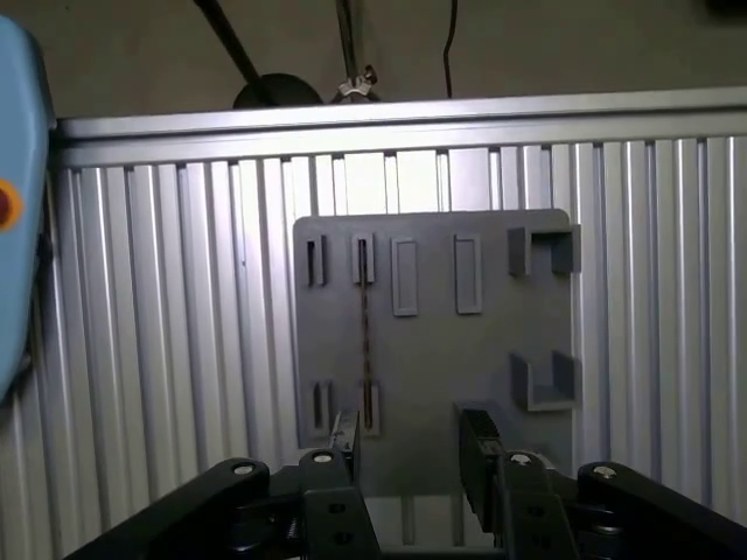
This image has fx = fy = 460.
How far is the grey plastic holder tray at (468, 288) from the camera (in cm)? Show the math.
True size: about 21.4 cm
Edge pixels: (436, 214), (442, 492)
Size in pixels = sqrt((442 - 436)^2 + (492 - 214)^2) = 278 px
Distance = focal length * true size / size in pixels = 460 * 21.4 / 278 = 35.4 cm
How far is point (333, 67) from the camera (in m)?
1.089
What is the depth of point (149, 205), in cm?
34.8
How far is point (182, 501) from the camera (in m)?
0.092
